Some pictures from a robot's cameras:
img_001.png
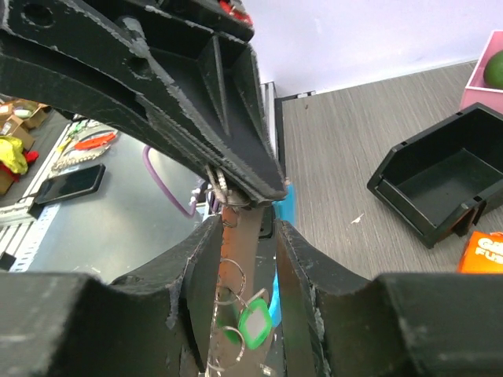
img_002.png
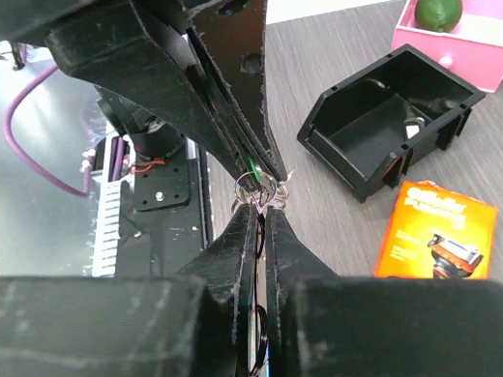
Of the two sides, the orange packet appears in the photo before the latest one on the right.
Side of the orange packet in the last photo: right.
